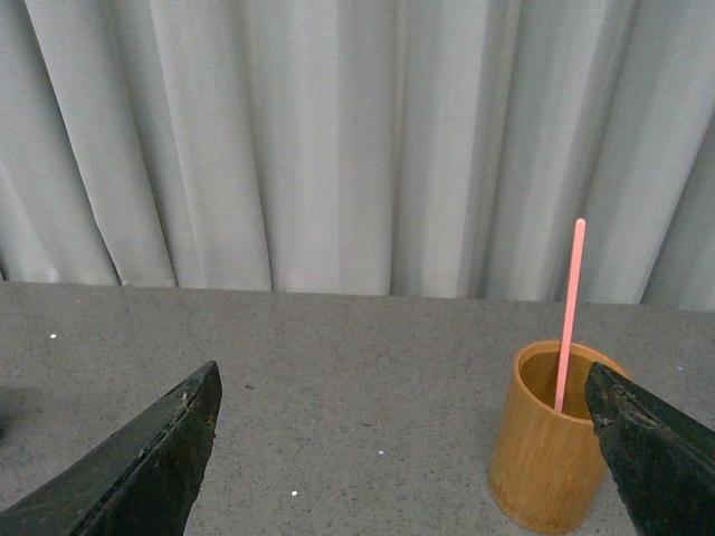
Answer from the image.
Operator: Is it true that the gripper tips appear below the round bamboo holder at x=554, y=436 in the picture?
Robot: No.
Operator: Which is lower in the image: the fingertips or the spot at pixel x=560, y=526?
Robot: The spot at pixel x=560, y=526.
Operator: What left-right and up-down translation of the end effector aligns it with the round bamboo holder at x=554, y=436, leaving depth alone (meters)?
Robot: Right by 0.122m; down by 0.171m.
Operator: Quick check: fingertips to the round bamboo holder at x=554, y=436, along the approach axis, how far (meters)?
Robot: 0.125m.
